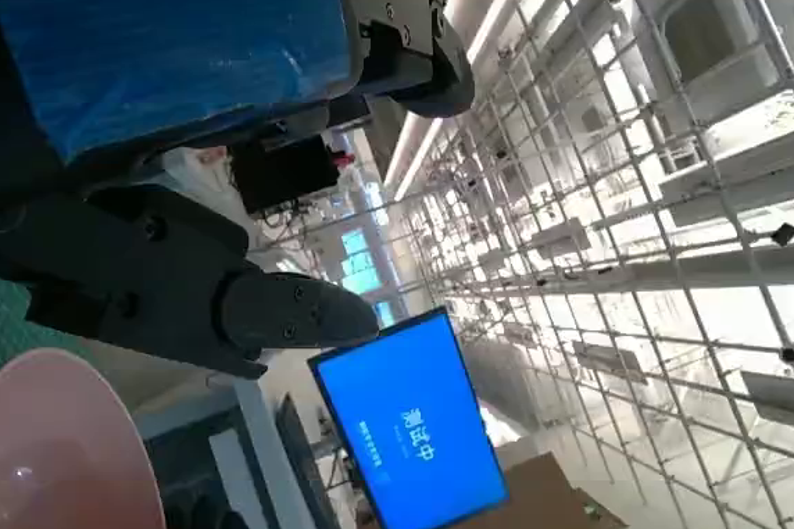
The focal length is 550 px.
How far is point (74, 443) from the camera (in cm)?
34.6
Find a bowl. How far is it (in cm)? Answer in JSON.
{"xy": [53, 465], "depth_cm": 33.8}
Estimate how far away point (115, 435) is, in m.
0.356
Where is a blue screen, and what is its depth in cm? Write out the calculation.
Pixel: (407, 446)
Edges: (348, 454), (477, 403)
Size in the image = sqrt((477 - 348)^2 + (454 - 403)^2) = 139 px
Real size: about 31.8 cm
Depth = focal length * real size / size in the image = 550 * 31.8 / 139 = 125.8 cm
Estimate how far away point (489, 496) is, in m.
1.272
